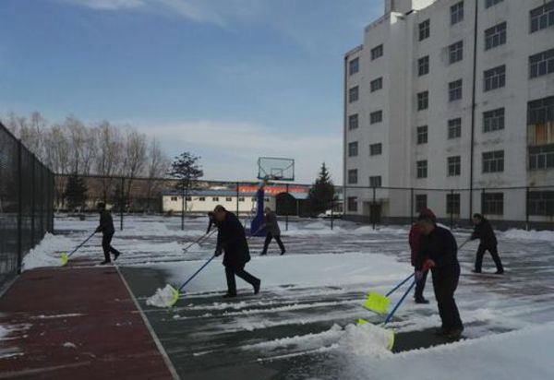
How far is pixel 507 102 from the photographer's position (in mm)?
38375

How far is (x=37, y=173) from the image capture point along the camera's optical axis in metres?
17.0

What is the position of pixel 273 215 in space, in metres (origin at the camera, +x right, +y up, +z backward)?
(-0.10, -0.81, -16.89)

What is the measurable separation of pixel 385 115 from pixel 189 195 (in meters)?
26.5

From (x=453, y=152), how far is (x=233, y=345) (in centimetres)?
4050

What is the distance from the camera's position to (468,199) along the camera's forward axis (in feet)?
134

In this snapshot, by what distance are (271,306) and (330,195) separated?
61099 millimetres

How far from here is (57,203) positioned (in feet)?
162

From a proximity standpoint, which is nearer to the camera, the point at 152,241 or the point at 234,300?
the point at 234,300

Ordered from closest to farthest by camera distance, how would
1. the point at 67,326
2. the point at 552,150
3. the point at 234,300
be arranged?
the point at 67,326 < the point at 234,300 < the point at 552,150

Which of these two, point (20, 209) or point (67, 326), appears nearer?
point (67, 326)

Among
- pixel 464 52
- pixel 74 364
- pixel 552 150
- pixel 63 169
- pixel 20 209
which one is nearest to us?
pixel 74 364

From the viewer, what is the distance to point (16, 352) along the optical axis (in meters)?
5.81

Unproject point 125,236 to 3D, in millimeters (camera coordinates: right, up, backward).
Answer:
(-6958, -2136, -24156)

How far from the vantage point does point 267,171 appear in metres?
32.0

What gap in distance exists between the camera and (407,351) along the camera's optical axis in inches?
233

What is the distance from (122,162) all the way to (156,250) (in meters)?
65.5

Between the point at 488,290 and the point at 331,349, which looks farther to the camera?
the point at 488,290

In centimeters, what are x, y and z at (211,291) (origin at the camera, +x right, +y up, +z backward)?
(-120, -187, -969)

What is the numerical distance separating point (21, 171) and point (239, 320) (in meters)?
7.44

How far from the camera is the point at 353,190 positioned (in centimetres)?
5481

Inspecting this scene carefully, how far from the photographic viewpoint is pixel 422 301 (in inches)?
345

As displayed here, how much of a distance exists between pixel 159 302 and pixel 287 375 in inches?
156
